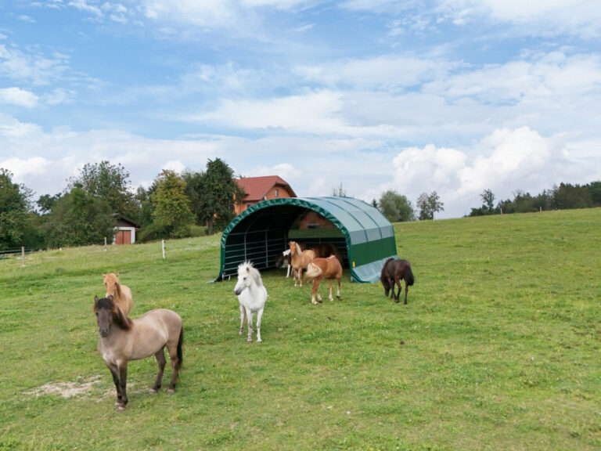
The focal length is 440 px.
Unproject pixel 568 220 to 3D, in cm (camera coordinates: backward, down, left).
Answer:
(-3738, -43, -2251)

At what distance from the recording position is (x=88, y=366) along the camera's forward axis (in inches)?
350

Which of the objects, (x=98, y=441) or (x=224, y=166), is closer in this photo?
(x=98, y=441)

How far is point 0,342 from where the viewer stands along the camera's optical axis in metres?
10.8

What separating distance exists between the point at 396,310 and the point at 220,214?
186 ft

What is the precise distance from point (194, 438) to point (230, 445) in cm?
55

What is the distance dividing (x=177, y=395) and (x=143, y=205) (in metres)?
77.6

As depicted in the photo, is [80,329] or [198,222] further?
[198,222]

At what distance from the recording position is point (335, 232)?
23266 millimetres

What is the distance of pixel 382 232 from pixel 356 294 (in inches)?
278

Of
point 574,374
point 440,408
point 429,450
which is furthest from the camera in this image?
point 574,374

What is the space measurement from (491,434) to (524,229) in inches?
1290

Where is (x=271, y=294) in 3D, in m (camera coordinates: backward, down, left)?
(-15.92, 2.45, 1.02)

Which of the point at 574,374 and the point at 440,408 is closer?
the point at 440,408

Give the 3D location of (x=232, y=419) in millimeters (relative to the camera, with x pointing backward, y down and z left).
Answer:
(-6215, 2705, 945)

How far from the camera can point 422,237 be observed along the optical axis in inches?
1377

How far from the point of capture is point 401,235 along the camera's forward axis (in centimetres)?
3716

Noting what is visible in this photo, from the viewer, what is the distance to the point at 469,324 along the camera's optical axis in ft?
35.7

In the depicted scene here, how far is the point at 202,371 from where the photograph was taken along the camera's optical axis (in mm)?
8227

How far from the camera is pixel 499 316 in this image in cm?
1169

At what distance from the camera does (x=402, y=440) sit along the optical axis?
538 centimetres

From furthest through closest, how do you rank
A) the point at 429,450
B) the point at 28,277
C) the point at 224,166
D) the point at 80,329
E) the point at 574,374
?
1. the point at 224,166
2. the point at 28,277
3. the point at 80,329
4. the point at 574,374
5. the point at 429,450

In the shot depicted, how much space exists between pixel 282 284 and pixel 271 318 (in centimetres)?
604
